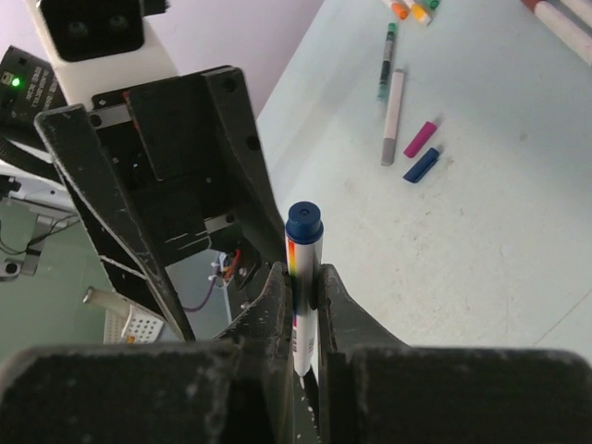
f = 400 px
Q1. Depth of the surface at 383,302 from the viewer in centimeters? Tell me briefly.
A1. About 39.3 centimetres from the camera.

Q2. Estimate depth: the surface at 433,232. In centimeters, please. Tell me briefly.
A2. 36.6 centimetres, roughly.

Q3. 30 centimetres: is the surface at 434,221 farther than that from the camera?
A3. yes

